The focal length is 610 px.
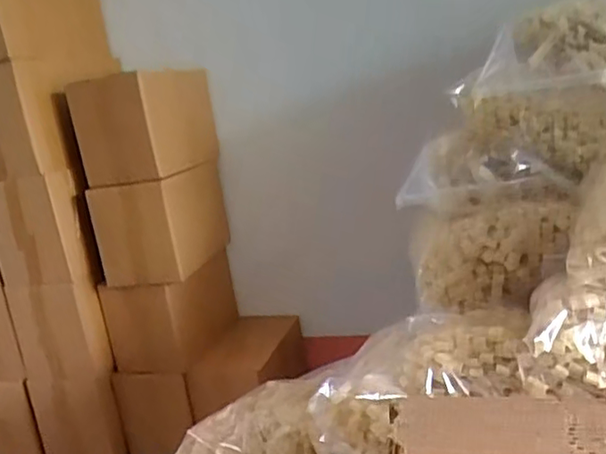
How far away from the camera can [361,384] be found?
0.85m

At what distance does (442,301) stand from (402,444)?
1.487 feet

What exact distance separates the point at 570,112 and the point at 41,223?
113.7 cm

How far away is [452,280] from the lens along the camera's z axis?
3.625 feet

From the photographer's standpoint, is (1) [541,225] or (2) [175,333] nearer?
(1) [541,225]

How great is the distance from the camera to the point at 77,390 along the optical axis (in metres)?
1.52

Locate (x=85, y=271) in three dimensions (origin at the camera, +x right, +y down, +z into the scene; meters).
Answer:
(-0.517, 0.106, 1.453)

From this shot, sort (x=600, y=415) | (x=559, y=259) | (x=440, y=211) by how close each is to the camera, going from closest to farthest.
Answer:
(x=600, y=415) < (x=559, y=259) < (x=440, y=211)

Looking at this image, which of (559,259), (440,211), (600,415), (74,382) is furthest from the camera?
(74,382)

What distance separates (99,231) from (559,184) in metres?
1.01

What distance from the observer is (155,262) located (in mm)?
1484

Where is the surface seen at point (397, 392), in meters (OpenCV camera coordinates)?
(0.129, 0.226, 0.832)

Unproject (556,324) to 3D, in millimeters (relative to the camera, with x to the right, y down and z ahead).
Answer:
(316, 121, 764)

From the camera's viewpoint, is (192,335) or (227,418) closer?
(227,418)

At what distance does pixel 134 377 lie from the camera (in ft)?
4.92

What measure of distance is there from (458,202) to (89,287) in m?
0.89

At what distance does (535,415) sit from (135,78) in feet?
3.46

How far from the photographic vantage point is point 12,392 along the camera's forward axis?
61.04 inches

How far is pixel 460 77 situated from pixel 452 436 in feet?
2.09

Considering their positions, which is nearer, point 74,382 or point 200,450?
point 200,450

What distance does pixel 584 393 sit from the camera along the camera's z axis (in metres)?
0.76

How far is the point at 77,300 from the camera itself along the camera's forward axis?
1.45m

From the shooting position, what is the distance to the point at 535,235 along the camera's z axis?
1.04 metres
